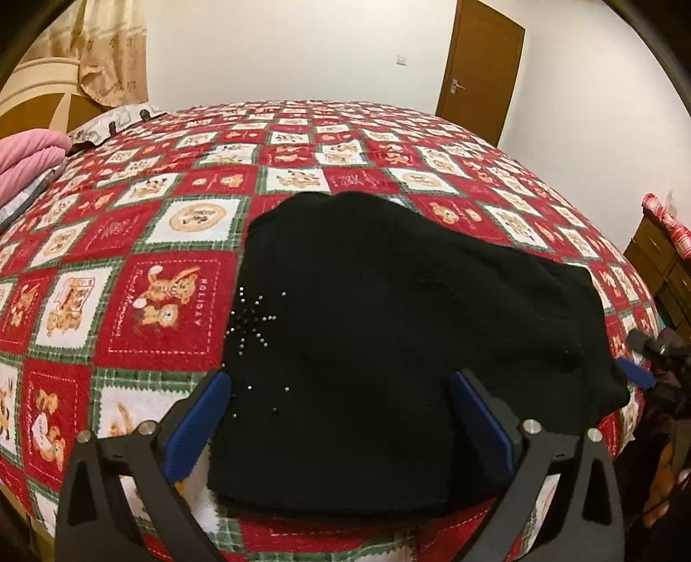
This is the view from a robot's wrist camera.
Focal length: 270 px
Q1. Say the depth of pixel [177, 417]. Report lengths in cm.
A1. 6.8 cm

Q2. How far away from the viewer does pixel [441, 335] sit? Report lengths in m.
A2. 0.130 m

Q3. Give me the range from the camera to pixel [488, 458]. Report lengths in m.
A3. 0.064 m

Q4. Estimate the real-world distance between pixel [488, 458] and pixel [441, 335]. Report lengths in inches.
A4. 2.9 in

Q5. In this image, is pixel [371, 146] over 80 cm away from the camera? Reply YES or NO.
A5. NO

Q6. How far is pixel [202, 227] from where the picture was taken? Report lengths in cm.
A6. 19.3 cm

